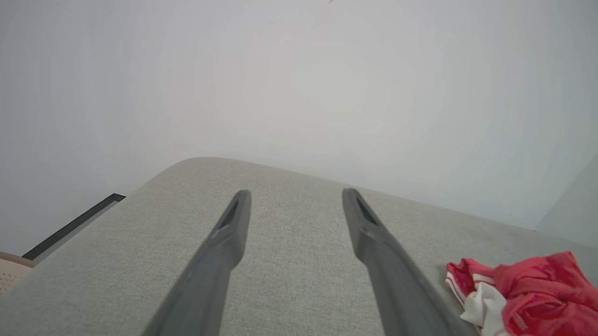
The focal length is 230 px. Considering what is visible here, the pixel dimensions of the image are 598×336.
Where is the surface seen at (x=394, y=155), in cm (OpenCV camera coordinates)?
(26.5, -1.7, 62.4)

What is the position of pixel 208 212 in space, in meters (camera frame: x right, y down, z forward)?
(-0.125, 0.072, 0.324)

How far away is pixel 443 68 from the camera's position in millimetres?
513

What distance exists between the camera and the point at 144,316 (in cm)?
19.7

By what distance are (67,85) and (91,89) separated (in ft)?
0.19

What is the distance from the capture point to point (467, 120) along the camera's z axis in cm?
56.8

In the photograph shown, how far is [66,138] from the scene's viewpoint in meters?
0.62

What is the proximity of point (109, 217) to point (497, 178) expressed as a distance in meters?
0.89

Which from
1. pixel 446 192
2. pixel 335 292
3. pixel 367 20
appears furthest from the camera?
pixel 446 192

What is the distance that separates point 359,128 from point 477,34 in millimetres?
312

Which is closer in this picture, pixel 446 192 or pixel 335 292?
pixel 335 292

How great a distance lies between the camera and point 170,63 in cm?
57.4

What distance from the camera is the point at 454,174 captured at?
0.64 m

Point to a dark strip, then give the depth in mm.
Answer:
[72, 227], 711 mm

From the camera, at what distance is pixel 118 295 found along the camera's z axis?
0.21 meters

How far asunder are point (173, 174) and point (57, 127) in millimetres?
474

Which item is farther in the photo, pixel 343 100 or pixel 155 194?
pixel 343 100

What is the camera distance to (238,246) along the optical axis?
8.3cm
